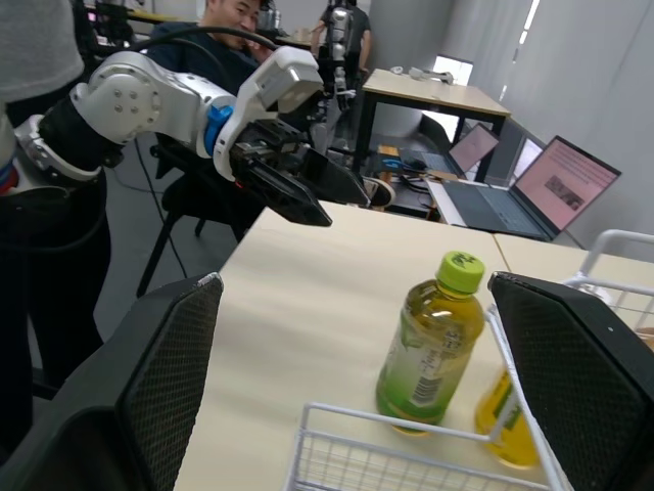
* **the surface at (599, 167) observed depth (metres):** 0.916
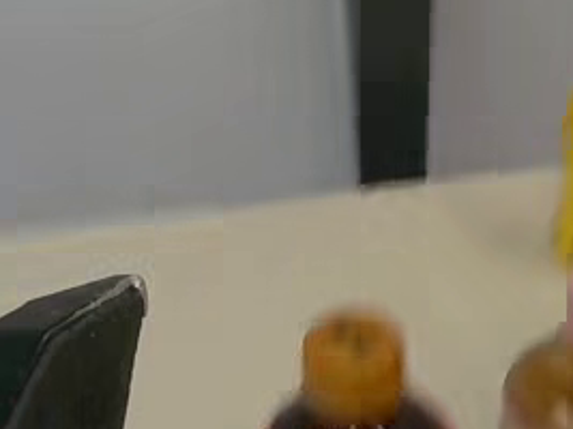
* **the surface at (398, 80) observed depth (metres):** 0.797
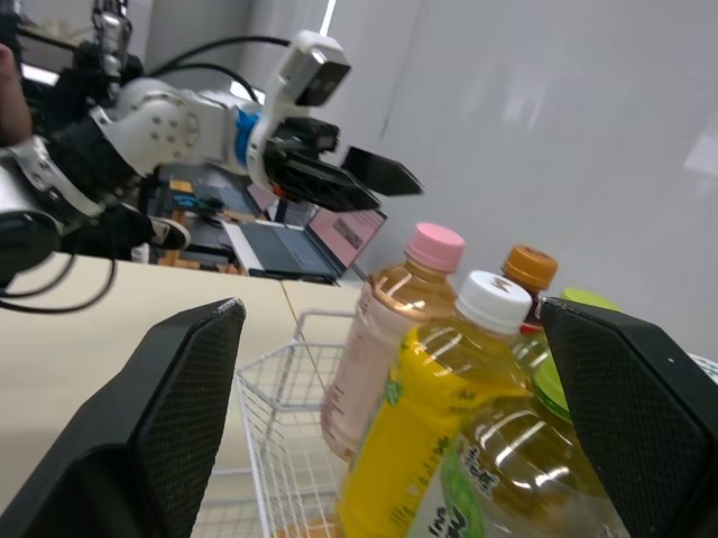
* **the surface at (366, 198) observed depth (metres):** 0.290
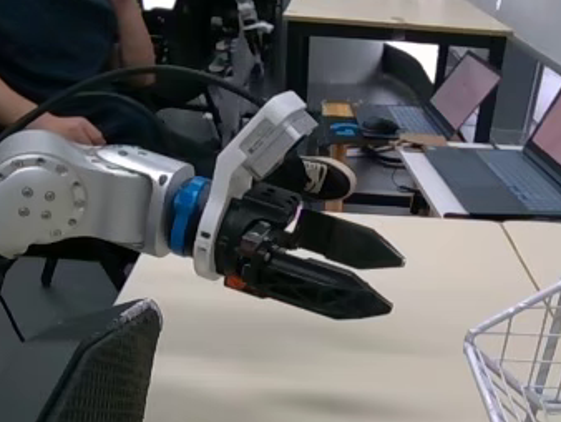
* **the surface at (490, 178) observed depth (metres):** 1.123
